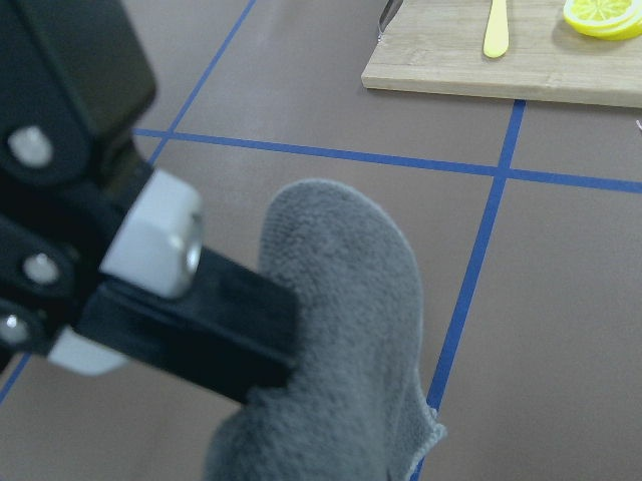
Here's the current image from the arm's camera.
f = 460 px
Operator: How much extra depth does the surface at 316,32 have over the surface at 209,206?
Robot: Approx. 8.7 cm.
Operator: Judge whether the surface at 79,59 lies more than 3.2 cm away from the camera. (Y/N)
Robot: Y.
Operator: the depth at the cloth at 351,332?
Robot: Approx. 12.6 cm.
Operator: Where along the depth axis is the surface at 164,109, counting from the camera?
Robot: Approx. 60.4 cm.
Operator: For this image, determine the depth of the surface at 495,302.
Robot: Approx. 34.2 cm.
